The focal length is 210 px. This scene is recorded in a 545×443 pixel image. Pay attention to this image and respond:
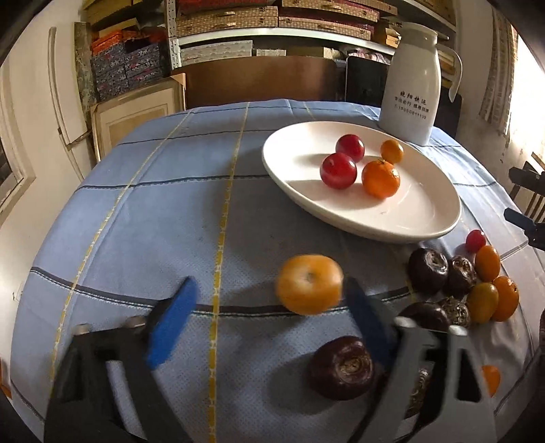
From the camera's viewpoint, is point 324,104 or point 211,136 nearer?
point 211,136

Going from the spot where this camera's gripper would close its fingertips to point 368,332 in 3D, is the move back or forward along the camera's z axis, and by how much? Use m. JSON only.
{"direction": "back", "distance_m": 0.055}

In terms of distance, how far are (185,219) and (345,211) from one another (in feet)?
0.530

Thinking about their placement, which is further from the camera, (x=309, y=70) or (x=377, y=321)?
(x=309, y=70)

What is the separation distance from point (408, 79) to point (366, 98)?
32.32 inches

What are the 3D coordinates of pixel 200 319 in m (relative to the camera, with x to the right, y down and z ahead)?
(-0.050, 0.067, 0.133)

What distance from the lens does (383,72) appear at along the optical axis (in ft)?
2.665

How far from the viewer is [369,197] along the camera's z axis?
0.699 ft

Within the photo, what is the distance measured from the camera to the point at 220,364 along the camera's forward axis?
0.363 ft

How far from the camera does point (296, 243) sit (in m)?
0.181

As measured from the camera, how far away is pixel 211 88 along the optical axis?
0.913 metres

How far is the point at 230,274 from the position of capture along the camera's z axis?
0.525 feet

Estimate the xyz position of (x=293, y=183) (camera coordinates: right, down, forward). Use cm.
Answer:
(2.5, -4.5, 22.3)

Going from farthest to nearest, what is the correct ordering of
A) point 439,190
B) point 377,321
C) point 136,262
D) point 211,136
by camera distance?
point 211,136, point 439,190, point 136,262, point 377,321

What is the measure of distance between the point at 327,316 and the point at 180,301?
0.326ft

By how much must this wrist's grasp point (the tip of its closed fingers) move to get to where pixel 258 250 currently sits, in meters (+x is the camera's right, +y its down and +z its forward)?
(-0.009, -0.013, 0.046)

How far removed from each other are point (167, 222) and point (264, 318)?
0.456 feet

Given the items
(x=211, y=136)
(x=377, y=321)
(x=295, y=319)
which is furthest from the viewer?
(x=211, y=136)

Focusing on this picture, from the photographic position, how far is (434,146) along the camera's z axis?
38.1 cm

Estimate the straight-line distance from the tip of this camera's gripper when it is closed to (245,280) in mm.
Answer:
33

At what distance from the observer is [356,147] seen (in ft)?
0.803

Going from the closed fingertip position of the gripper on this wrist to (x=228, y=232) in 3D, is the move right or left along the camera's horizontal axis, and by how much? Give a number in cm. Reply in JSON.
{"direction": "left", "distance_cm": 3.8}

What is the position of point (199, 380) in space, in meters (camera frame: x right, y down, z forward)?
(-0.045, 0.099, 0.101)

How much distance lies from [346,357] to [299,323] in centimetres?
4.3

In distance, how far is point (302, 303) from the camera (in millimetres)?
117

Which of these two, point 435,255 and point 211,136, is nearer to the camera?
point 435,255

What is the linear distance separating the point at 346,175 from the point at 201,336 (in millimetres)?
192
